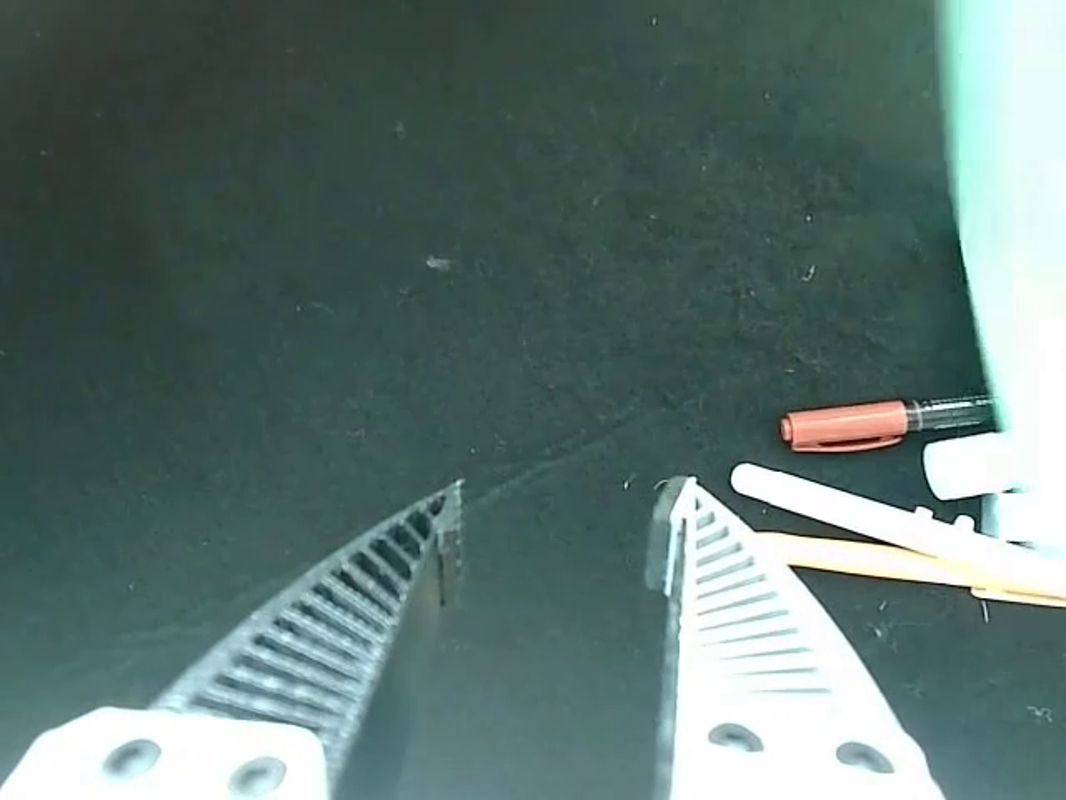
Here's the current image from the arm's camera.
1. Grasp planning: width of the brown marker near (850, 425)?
17 mm.
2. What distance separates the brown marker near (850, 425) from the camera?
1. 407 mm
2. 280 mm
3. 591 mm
2
